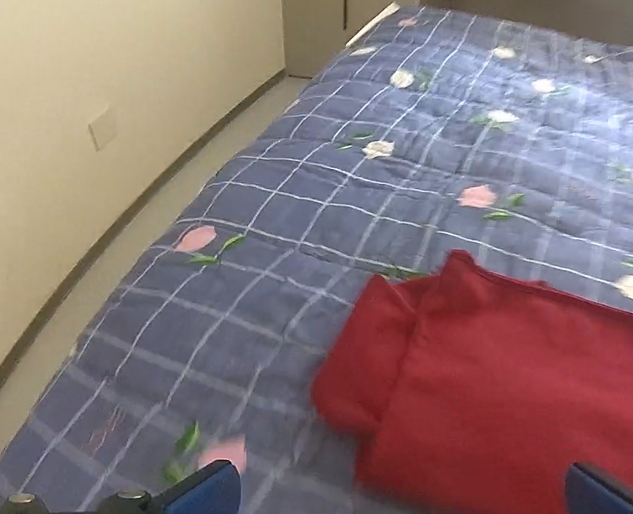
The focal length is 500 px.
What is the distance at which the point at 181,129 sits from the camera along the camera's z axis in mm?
1579

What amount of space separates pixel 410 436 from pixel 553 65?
88.9cm

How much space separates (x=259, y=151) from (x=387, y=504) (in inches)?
20.00

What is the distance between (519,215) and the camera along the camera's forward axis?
1.899 feet

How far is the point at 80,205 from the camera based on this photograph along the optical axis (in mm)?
1269

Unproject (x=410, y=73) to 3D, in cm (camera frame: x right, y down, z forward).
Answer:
(15.5, -33.5, 86.4)

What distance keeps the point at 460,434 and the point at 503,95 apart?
0.65 m

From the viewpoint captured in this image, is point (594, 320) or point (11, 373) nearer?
point (594, 320)

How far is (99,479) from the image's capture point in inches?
14.97

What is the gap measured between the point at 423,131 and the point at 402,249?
10.10 inches

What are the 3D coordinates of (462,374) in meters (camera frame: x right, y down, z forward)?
(0.122, 0.098, 0.405)

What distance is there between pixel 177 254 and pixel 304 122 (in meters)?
0.31

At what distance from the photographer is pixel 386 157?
67.4 centimetres

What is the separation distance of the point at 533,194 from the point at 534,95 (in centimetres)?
31.9

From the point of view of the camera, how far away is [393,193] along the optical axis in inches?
24.22

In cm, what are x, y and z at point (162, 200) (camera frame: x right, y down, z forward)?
(-48.4, -18.8, 153.5)

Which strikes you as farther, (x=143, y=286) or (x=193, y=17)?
(x=193, y=17)

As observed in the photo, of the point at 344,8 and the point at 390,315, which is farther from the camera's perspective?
the point at 344,8

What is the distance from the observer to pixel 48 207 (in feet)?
3.83

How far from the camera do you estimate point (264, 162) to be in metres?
0.68

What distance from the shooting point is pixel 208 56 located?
1567 mm

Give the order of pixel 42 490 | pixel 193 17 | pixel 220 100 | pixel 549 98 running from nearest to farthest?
pixel 42 490 → pixel 549 98 → pixel 193 17 → pixel 220 100

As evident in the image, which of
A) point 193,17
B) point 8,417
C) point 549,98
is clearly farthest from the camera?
point 193,17
